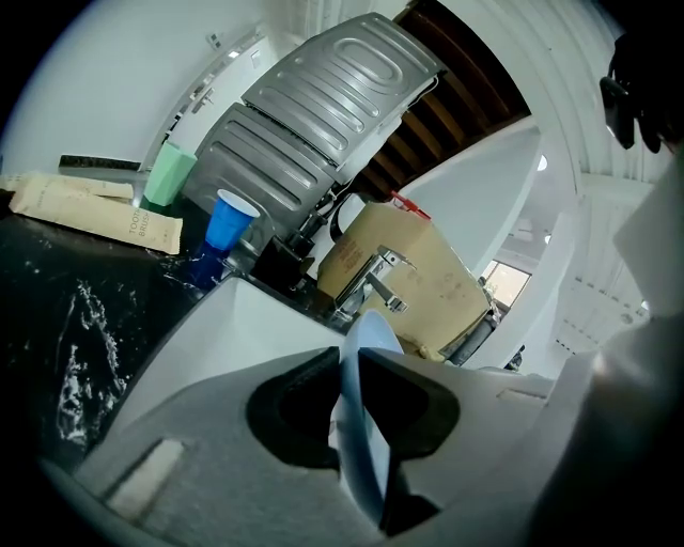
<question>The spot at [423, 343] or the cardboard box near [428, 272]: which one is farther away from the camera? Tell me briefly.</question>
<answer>Farther: the spot at [423, 343]</answer>
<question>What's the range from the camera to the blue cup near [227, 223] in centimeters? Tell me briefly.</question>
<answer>About 19.6 centimetres from the camera.</answer>
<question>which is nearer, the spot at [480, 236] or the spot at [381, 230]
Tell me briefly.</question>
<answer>The spot at [381, 230] is nearer.</answer>
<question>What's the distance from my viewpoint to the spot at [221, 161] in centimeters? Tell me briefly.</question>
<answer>Estimated at 41.5 centimetres.</answer>
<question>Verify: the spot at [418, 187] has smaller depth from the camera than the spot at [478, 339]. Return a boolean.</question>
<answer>False</answer>
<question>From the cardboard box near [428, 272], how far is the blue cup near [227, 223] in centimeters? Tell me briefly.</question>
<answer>Close to 45.0 centimetres.</answer>
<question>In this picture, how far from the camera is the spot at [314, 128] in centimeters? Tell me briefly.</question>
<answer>Looks like 43.8 centimetres.</answer>
